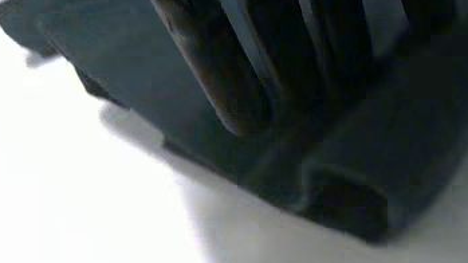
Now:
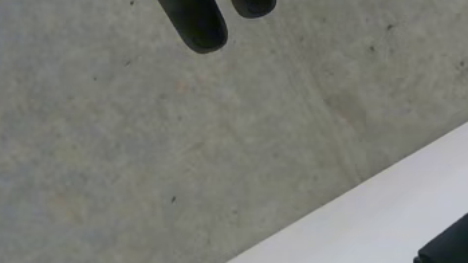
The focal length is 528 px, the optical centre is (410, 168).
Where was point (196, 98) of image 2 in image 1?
out of view
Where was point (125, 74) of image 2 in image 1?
out of view
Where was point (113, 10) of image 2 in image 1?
out of view
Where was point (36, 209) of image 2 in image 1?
out of view
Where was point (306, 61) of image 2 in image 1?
out of view
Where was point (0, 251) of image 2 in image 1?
out of view
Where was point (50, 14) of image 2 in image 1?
out of view
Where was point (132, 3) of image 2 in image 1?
out of view
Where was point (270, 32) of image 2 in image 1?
out of view
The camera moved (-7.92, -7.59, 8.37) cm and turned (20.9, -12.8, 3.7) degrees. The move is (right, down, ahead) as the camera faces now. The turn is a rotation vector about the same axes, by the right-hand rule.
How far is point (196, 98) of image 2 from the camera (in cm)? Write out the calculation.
Match in image 1: out of view, so can't triangulate
Estimated depth ≈ 63.0 cm
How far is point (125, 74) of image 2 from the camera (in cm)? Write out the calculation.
Match in image 1: out of view, so can't triangulate
Estimated depth ≈ 59.9 cm
